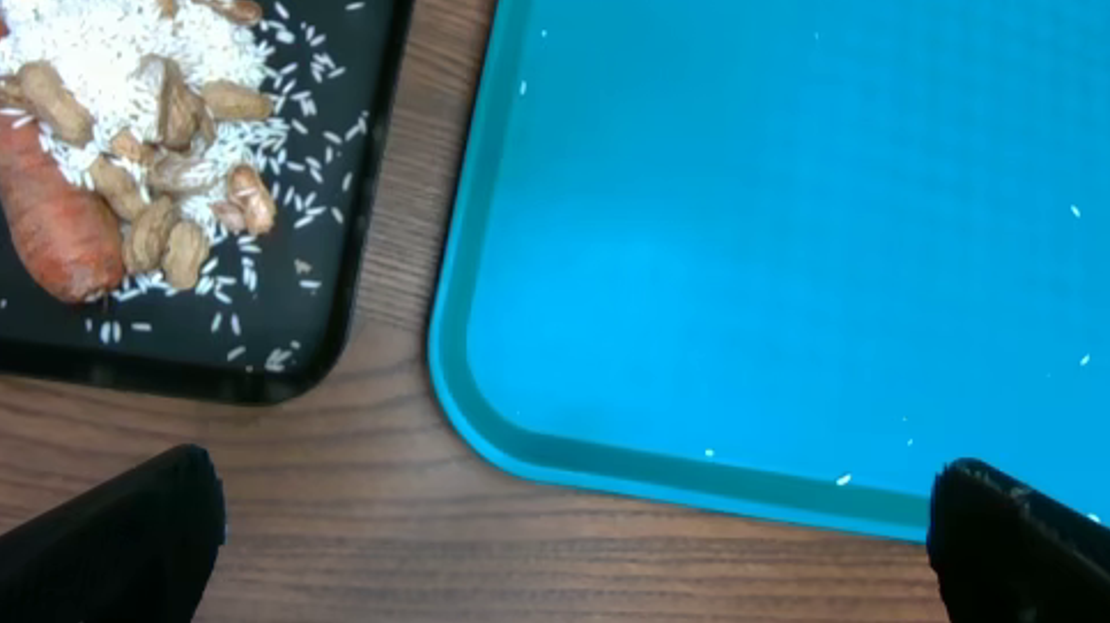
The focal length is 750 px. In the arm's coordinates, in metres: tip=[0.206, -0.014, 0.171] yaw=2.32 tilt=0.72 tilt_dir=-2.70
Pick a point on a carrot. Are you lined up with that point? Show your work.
Carrot: at (12, 132)
Spot straight below the gripper: (443, 428)
Offset right in the image ≈ -0.138 m
Offset up in the image ≈ 0.089 m
Image right, in the arm's axes = (cos(yaw), sin(yaw)) = (cos(2.32), sin(2.32)) = (-0.681, 0.732)
Image up, in the arm's axes = (-sin(yaw), cos(yaw)) = (-0.732, -0.681)
Move = offset right · image right + offset up · image up = -0.138 · (-0.681, 0.732) + 0.089 · (-0.732, -0.681) = (0.029, -0.162) m
Target = tip + move = (0.206, -0.014) + (0.029, -0.162) = (0.235, -0.176) m
Distance to move = √(0.029² + (-0.162)²) = 0.165 m
Lined up (within 0.02 m)? 0.165 ≥ 0.02, so no
